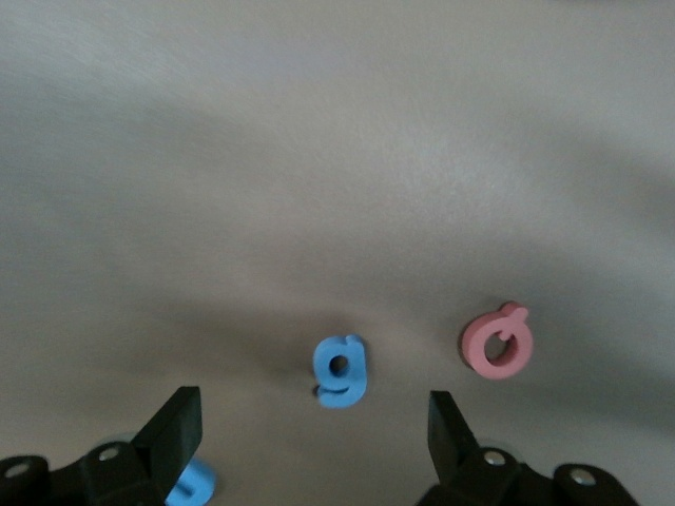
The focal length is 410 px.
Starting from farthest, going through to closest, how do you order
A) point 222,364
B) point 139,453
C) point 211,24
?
point 222,364
point 211,24
point 139,453

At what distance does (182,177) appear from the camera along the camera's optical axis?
0.17 m

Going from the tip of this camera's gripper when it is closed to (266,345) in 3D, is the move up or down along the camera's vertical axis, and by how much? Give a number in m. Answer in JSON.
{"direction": "up", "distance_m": 0.022}

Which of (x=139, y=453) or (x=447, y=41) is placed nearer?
(x=139, y=453)

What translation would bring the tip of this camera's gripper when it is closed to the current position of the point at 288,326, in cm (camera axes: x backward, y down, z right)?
(-2.2, -3.1, -1.4)

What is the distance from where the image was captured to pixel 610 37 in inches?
6.95

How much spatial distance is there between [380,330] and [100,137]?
14.4cm

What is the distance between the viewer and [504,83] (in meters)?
0.17

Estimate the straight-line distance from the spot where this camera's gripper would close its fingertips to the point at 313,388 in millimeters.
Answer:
31

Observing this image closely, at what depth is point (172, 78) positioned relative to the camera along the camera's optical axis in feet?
0.52

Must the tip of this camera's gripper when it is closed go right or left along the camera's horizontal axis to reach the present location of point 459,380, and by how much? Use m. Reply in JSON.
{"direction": "right", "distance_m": 0.070}

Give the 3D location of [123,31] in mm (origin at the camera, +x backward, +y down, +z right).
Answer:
(-153, -86, -82)

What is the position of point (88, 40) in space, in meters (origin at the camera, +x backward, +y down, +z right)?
(-0.152, -0.081, -0.095)

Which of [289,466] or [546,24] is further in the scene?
[289,466]

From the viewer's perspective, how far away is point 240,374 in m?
0.19

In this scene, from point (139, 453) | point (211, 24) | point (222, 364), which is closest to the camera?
point (139, 453)

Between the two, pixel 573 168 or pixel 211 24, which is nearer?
pixel 211 24

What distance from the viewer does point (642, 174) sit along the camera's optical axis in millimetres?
193

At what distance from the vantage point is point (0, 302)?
0.17 metres

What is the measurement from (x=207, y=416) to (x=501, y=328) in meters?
0.14

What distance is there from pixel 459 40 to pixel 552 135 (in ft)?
0.20

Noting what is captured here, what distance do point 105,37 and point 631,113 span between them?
224 millimetres

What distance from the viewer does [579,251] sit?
197 mm

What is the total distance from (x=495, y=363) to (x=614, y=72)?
0.470 ft

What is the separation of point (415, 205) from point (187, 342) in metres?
0.12

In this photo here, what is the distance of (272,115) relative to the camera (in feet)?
0.55

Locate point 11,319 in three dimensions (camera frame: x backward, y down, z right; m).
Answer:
(-0.171, 0.026, -0.139)
